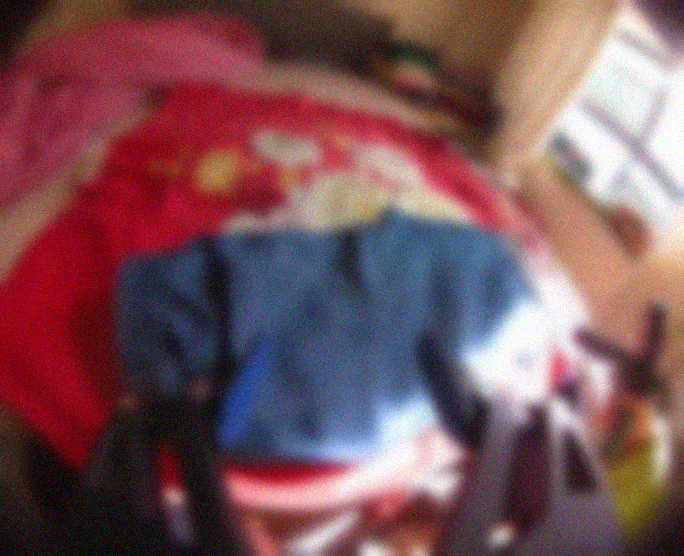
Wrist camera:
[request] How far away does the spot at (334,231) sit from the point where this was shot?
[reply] approx. 252 mm
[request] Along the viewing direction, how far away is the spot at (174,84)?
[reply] approx. 437 mm
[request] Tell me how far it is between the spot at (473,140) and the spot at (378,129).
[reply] approx. 1551 mm
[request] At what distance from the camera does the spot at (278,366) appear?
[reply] approx. 149 mm
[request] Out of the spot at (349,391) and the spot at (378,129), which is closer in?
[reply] the spot at (349,391)
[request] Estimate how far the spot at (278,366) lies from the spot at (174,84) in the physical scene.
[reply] approx. 719 mm
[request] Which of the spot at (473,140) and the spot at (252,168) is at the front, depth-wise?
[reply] the spot at (252,168)
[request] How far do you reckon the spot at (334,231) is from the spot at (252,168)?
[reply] approx. 150 mm
